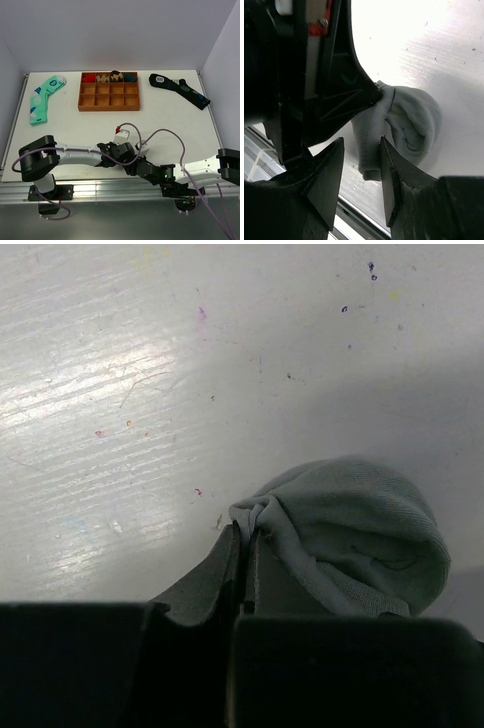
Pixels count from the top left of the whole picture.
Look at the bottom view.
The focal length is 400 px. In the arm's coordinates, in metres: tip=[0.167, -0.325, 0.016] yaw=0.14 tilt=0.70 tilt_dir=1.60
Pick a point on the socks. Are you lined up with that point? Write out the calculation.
Socks: pixel (357, 528)
Where the gripper would land if lowered vertically: (248, 527)
Gap right in the image ≈ 0.041 m
Gap up in the image ≈ 0.003 m
Image right, in the arm's axes = (cos(yaw), sin(yaw)) = (cos(0.14), sin(0.14)) = (0.990, 0.140)
Image up, in the arm's axes = (-sin(yaw), cos(yaw)) = (-0.140, 0.990)
Move = gap right * image right + gap up * image up = 0.041 * (0.990, 0.140) + 0.003 * (-0.140, 0.990) = (0.040, 0.009) m
Target = tip + move = (0.167, -0.325) + (0.040, 0.009) = (0.207, -0.316) m
Length of the move = sqrt(0.040^2 + 0.009^2) = 0.041 m
Lined up (within 0.02 m)? 0.041 >= 0.02, so no
